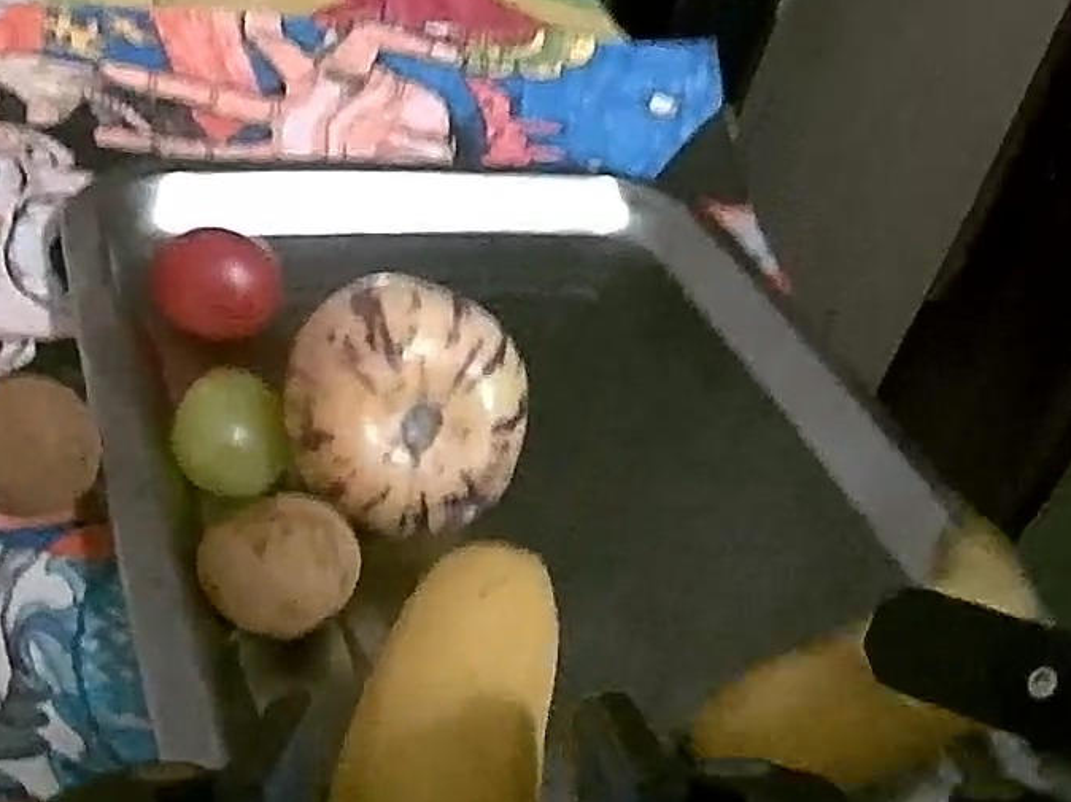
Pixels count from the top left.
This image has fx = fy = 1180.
Should I advise someone starting from the striped pepino melon to search to the left in the image for the red grape at <212, 283>? yes
Which direction would be a mistaken instruction for sliding from the small tan round fruit at <280, 561> over to the banana in this image, right or left? left
Told to pick the object farther left in the photo, which should the robot choose: the banana or the green grape at <231, 429>? the green grape
With a gradient filter shading the upper part of the frame, which of the brown round fruit at <30, 447> or the banana receives heavier shading? the brown round fruit
Which side of the image is free of the green grape at <231, 429>, right or left? right
If someone who confuses left with right were asked to point at the object on the right here, which would they point at, the red grape at <212, 283> or the striped pepino melon? the red grape
